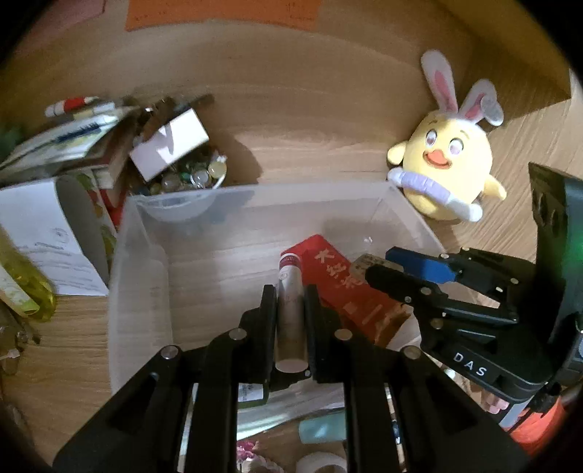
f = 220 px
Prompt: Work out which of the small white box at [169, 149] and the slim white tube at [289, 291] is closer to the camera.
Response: slim white tube

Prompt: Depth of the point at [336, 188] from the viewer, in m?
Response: 0.203

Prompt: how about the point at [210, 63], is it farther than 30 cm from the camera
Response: no

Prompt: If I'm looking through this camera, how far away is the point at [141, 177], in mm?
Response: 174

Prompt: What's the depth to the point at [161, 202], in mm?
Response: 153

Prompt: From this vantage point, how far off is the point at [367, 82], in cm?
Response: 24.7

